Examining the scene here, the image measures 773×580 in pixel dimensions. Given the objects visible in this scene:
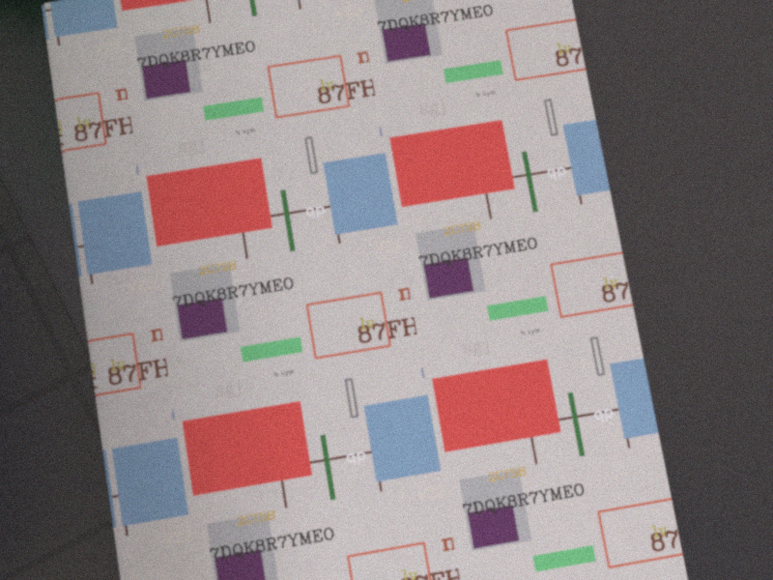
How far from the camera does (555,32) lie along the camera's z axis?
0.33 meters

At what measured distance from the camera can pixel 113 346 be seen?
12.24 inches

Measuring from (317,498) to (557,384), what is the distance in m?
0.07

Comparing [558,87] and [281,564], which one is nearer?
[281,564]

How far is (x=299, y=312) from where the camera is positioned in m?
0.31

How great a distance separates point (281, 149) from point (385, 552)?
11.3 cm

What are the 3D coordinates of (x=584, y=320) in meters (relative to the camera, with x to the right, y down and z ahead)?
(0.054, 0.008, 0.316)

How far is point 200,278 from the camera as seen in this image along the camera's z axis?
0.31m

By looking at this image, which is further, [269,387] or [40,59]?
[40,59]

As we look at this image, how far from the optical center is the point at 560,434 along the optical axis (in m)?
0.31

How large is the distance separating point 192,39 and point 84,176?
1.91 inches

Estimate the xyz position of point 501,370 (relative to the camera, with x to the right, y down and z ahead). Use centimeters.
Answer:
(3.1, 2.2, 31.3)

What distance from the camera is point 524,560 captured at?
12.08 inches

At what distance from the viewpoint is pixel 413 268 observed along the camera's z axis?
31.6cm

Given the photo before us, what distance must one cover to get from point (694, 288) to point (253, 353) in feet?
0.42

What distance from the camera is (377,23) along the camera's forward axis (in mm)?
326

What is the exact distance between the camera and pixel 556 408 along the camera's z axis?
1.025 ft

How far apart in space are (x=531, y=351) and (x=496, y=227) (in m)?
0.04

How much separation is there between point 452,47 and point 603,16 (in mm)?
51

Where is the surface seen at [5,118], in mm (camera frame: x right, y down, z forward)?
(-110, -49, 334)
